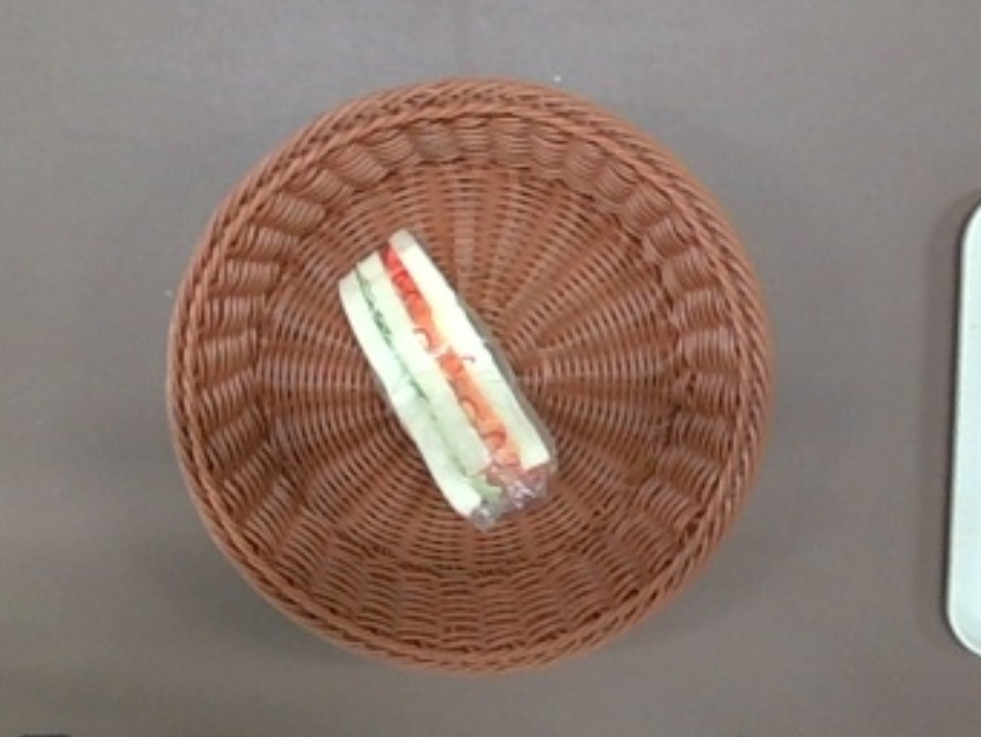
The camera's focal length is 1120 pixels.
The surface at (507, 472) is 12.6 cm above the work surface.
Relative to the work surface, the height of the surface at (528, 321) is 2.1 cm.
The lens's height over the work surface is 58.8 cm.
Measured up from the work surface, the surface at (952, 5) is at 0.0 cm.
